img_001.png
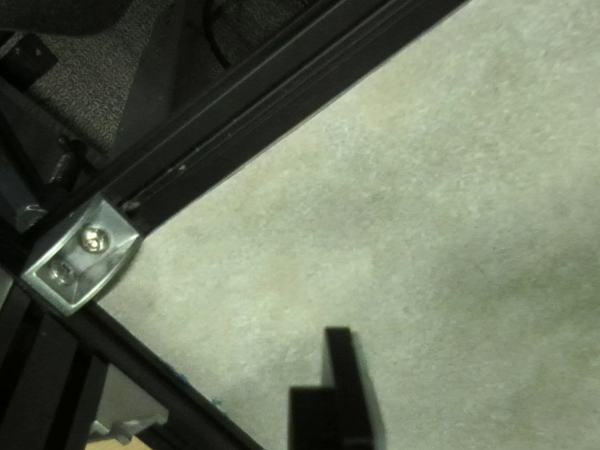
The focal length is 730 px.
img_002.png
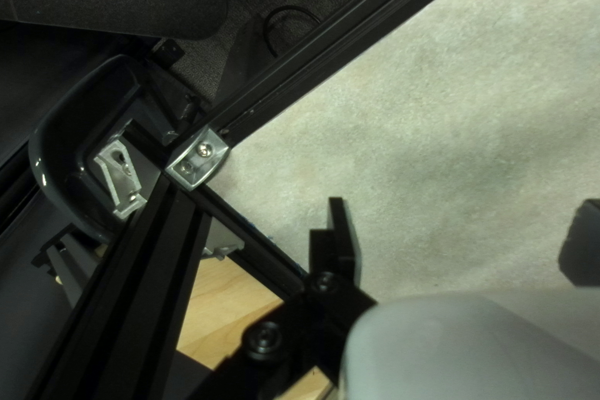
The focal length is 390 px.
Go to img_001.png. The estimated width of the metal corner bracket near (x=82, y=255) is 2.0 centimetres.
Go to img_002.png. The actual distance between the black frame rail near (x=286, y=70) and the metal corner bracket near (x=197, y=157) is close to 7.0 centimetres.
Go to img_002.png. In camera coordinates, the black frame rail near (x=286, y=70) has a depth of 20.6 centimetres.
